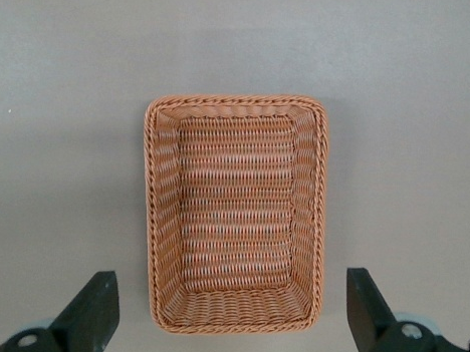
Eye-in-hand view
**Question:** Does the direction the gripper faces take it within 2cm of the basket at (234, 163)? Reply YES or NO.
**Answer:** NO

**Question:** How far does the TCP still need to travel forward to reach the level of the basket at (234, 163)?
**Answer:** Something like 16.3in.

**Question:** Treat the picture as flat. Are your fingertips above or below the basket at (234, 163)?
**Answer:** In the picture, the fingertips are below the basket at (234, 163).

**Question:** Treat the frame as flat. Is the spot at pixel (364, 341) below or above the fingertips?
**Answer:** In the frame, the spot at pixel (364, 341) is below the fingertips.

